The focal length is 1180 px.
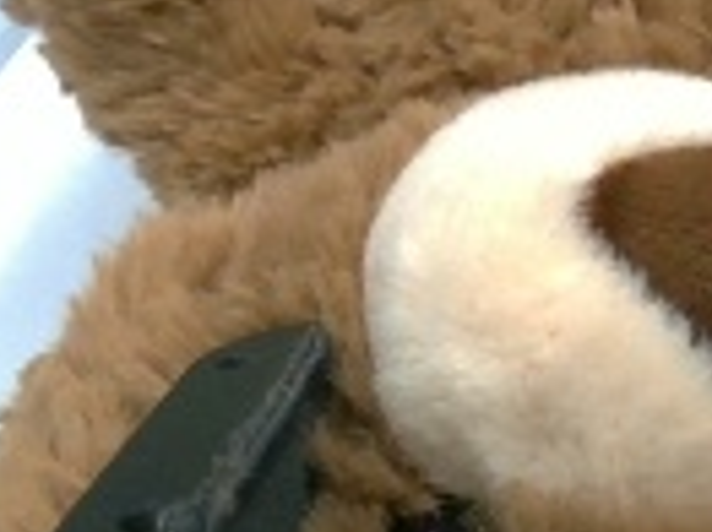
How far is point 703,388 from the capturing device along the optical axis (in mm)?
86

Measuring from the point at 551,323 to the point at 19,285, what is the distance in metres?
0.19

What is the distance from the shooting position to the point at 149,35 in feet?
0.58

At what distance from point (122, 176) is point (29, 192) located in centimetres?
2.1

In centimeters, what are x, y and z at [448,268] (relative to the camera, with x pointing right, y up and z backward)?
(0.8, 0.0, -9.4)

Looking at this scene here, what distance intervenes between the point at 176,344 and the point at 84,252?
160 millimetres

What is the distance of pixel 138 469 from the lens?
78 millimetres

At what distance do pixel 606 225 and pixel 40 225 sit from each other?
196mm

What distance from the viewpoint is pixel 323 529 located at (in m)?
0.09

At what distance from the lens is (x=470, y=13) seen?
0.535 feet

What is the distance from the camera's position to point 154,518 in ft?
0.23

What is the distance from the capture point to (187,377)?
0.09 metres

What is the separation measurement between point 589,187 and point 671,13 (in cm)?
6.7

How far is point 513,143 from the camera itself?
100 mm

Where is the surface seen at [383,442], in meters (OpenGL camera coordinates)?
(0.002, -0.014, -0.096)

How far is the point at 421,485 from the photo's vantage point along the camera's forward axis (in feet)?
0.31

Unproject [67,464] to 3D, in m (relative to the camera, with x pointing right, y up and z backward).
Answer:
(-0.023, -0.017, -0.103)

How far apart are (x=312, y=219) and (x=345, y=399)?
0.066 ft
